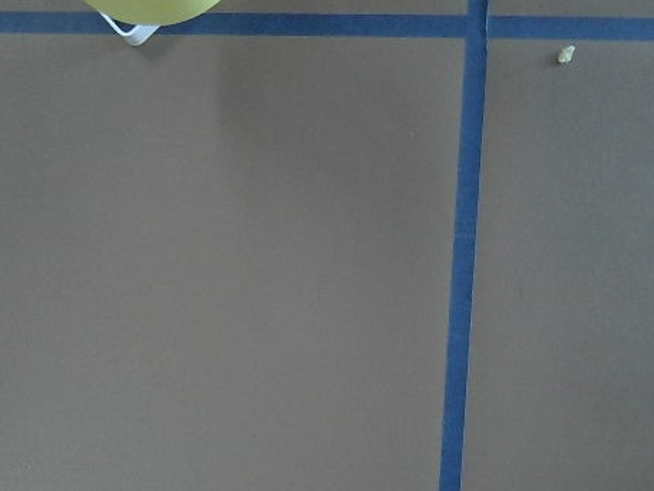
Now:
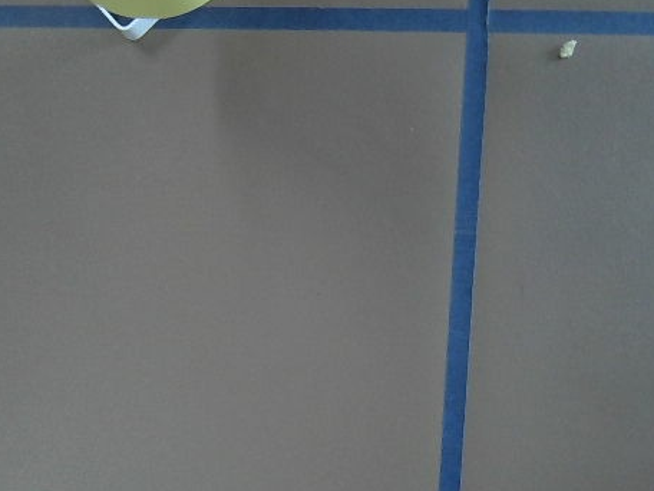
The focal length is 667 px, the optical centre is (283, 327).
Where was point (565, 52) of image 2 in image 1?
[564, 57]
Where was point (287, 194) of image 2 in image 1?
[288, 198]
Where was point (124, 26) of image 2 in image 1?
[126, 32]
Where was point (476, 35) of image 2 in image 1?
[475, 40]
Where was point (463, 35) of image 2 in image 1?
[462, 40]
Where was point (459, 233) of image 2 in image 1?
[459, 237]
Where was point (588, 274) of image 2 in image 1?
[587, 278]
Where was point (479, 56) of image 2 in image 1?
[478, 62]
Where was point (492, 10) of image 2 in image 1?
[491, 16]
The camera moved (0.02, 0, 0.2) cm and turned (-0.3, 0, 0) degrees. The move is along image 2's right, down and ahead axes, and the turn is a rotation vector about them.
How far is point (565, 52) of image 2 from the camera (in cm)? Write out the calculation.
In image 1: (564, 57)
Lens distortion: small
With the camera's turn undone = (564, 57) rotated by (0.3, 0, 0) degrees = (565, 53)
Shift in y = 53 - 52 = 1 px, too small to triangulate
Depth by eye: about 29.2 cm
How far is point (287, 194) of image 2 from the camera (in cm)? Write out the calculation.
In image 1: (288, 198)
Lens distortion: small
With the camera's turn undone = (288, 198) rotated by (0.3, 0, 0) degrees = (288, 194)
Shift in x = 288 - 287 = 1 px, too small to triangulate
Depth by eye: about 30.8 cm
